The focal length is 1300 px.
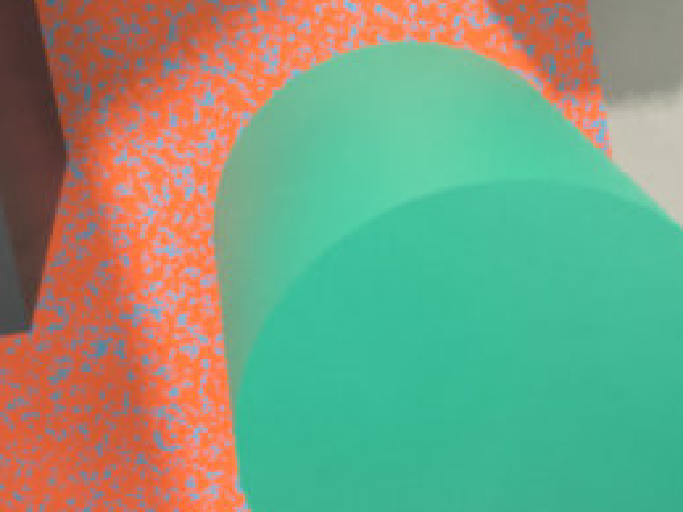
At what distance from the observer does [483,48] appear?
0.160m

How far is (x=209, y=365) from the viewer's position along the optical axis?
17.2 centimetres

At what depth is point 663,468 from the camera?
124 mm

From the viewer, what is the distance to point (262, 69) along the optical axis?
0.517 feet

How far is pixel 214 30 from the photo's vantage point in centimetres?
15.5

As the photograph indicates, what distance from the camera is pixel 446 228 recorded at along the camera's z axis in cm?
11.3

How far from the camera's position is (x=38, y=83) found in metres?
0.142

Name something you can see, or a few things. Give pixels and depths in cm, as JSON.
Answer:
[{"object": "cylinder", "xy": [473, 357], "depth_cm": 11.8}]
